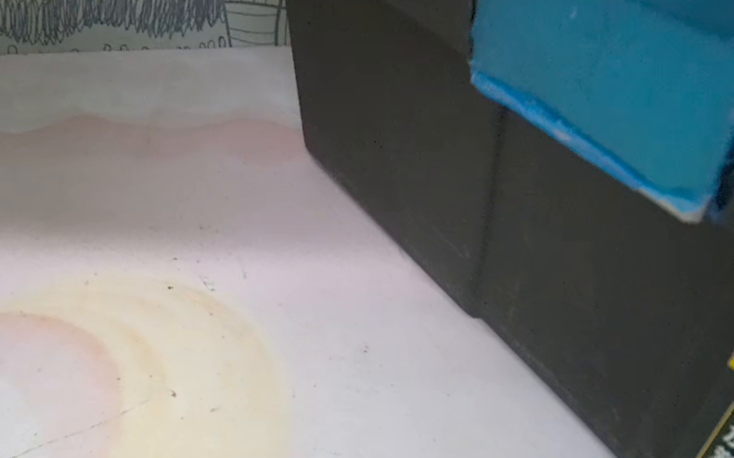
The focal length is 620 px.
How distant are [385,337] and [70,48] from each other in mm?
322

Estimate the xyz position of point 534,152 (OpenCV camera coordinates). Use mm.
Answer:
(42, -16, 163)

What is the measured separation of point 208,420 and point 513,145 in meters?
0.127

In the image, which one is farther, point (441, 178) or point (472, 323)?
point (472, 323)

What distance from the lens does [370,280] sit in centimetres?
25.0

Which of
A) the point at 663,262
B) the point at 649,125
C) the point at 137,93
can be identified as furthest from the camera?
the point at 137,93

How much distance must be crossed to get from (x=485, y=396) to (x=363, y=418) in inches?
1.68

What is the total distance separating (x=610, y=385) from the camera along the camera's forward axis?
174mm

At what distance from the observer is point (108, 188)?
0.976 ft

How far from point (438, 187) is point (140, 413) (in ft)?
0.407

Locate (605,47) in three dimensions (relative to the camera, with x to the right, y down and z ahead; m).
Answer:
(0.043, -0.029, 0.121)

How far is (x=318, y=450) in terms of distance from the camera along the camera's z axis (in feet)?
0.638

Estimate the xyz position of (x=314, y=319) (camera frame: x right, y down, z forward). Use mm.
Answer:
(-20, 33, 235)

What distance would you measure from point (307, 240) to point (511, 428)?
11.5 centimetres

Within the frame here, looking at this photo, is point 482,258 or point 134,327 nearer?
point 482,258

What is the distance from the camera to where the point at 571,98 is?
132 mm

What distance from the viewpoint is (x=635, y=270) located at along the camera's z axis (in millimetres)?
150

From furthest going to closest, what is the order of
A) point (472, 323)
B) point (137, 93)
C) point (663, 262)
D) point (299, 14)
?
point (137, 93)
point (299, 14)
point (472, 323)
point (663, 262)

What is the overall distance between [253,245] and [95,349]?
0.247 ft

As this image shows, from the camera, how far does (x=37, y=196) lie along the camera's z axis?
0.294 m

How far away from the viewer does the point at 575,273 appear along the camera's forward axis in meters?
0.170

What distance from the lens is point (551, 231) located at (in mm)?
172

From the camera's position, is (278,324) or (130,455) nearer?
(130,455)
